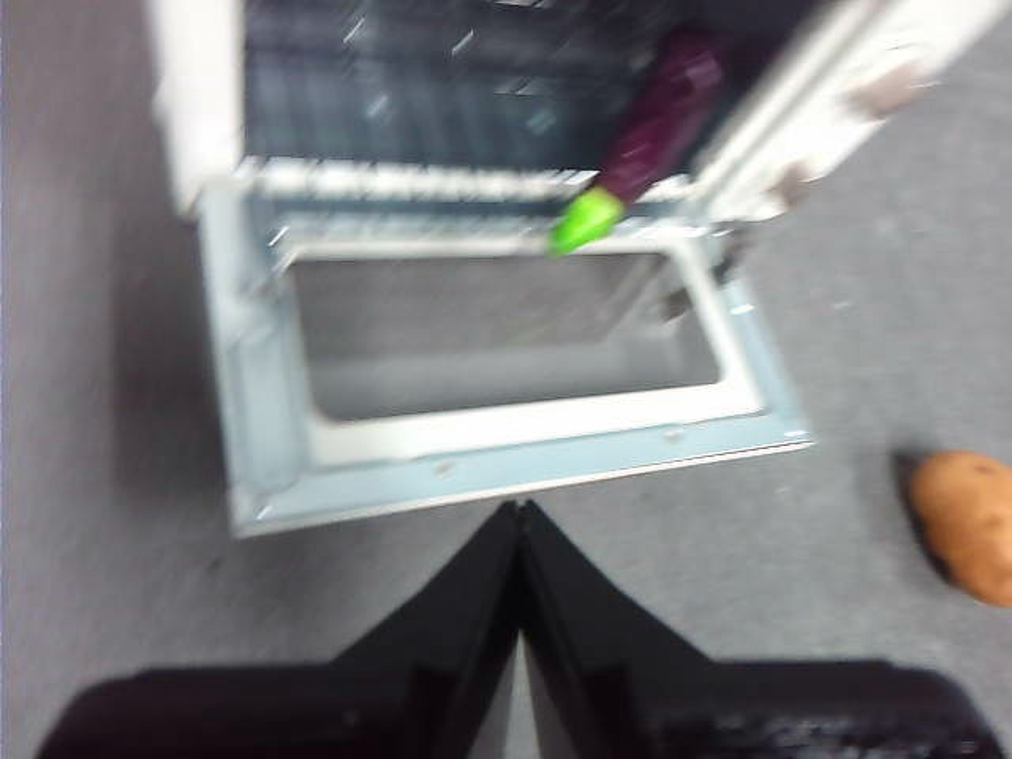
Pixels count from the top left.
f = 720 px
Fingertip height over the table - 8.8 inches
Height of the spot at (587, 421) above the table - 1.8 inches
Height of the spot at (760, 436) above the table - 1.8 inches
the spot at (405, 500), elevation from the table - 1.9 inches
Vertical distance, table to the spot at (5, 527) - 0.0 inches
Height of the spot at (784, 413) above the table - 1.8 inches
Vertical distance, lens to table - 13.5 inches
